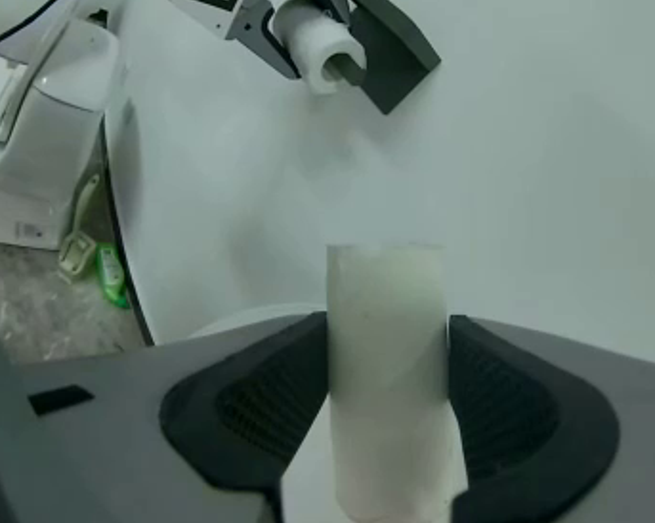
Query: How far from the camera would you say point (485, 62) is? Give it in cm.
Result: 23.0
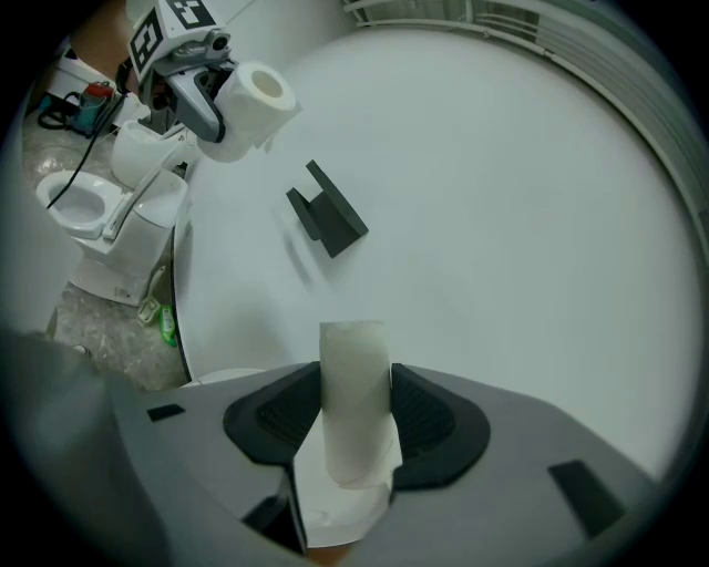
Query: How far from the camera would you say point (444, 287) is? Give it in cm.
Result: 27.0
